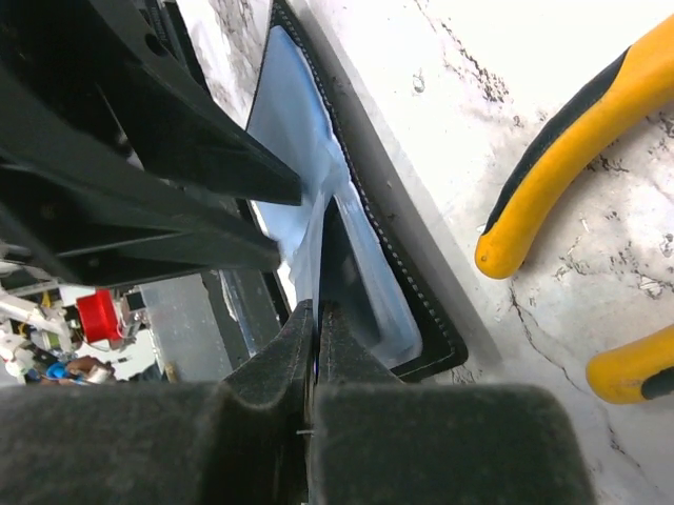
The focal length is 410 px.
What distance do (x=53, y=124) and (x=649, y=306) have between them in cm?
16.1

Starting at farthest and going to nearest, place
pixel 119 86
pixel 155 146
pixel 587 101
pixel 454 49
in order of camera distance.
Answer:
pixel 155 146, pixel 119 86, pixel 454 49, pixel 587 101

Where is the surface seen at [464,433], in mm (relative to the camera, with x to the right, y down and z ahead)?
(9, 13, 31)

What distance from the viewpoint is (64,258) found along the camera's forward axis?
148 millimetres

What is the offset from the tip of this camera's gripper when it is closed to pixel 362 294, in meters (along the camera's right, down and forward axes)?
(0.014, -0.005, 0.002)

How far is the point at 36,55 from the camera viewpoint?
0.13 meters

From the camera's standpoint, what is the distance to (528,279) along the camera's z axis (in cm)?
11.6

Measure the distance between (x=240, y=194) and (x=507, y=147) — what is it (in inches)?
4.66

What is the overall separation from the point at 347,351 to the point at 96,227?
11.0 cm

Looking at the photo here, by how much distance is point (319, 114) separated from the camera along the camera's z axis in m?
0.16

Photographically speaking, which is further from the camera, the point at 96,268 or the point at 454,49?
the point at 96,268

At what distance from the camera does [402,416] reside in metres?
0.03

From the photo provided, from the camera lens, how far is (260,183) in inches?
7.08

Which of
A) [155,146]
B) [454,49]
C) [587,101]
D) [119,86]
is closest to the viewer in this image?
[587,101]

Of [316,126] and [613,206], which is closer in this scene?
[613,206]

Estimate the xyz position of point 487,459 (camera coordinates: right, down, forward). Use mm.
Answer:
(11, 15, 30)

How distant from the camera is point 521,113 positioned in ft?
0.35

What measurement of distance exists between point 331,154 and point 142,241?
77 mm

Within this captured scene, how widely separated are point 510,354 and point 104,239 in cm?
14.4

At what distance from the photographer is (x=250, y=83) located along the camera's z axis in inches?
8.88

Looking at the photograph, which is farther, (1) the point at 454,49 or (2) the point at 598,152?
(1) the point at 454,49

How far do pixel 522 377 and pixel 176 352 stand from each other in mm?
540

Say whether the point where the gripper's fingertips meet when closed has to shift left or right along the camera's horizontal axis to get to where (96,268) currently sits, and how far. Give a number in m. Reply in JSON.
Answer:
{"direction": "left", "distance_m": 0.090}

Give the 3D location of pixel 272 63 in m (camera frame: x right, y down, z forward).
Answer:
(-0.030, -0.083, 0.178)

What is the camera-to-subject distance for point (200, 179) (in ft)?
0.60

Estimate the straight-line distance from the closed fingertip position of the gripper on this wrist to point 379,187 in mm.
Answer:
51

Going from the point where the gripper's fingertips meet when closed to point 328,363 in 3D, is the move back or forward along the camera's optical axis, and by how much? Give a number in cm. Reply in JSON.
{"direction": "back", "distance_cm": 6.1}
